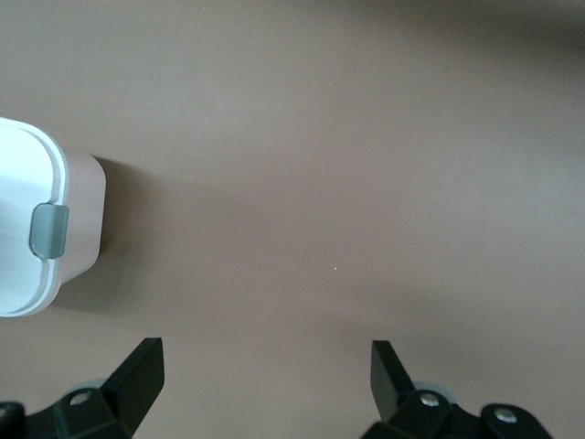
What distance is the spot at (152, 18) from the camera at? In centimetres, please. No need to be exact. Format: JSON
Answer: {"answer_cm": 53}
The spot at (501, 127) — depth? In centimetres, please. No need to be exact. Format: JSON
Answer: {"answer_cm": 53}
What distance is the spot at (538, 127) from the camera at? In centimetres, please. No need to be exact. Format: JSON
Answer: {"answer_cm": 53}
Depth to the spot at (331, 303), please. In centimetres, please. No need to be exact. Format: JSON
Answer: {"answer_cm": 58}
Less than 40 centimeters between the lens and the spot at (369, 412)? Format: JSON
Answer: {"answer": false}
Camera-to-spot at (448, 80) range? In centimetres, please. No need to be exact. Format: JSON
Answer: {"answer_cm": 53}
the depth at the spot at (301, 112)? In centimetres, please. No need to be exact. Format: JSON
Answer: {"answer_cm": 54}
